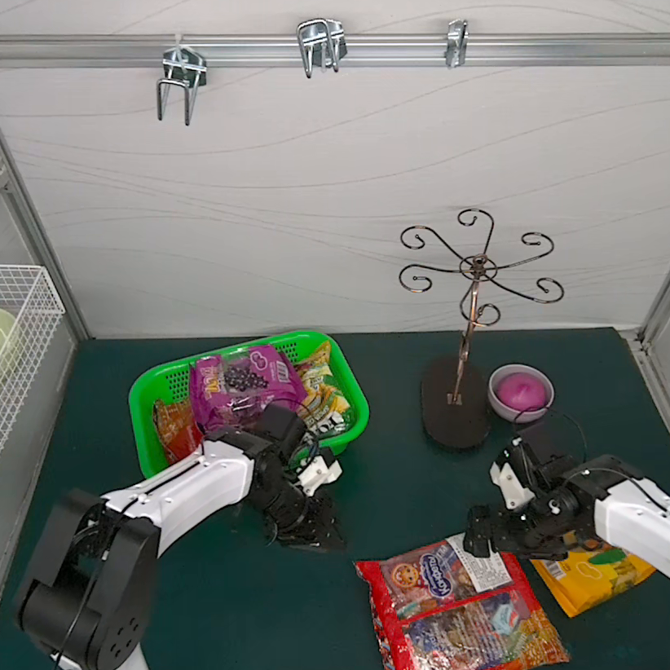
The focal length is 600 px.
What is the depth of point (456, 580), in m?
0.88
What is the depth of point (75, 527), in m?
0.48
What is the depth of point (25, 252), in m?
1.07
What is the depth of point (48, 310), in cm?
79.3
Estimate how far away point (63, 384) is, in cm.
118.5
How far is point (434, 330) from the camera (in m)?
1.27
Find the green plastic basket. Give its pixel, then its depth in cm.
(176, 384), 107.9 cm
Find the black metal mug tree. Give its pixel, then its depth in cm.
(457, 399), 110.9 cm
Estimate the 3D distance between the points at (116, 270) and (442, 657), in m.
0.88
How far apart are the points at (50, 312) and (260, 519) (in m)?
0.39
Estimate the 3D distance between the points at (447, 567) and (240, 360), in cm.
49.7
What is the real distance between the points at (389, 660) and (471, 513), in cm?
23.3
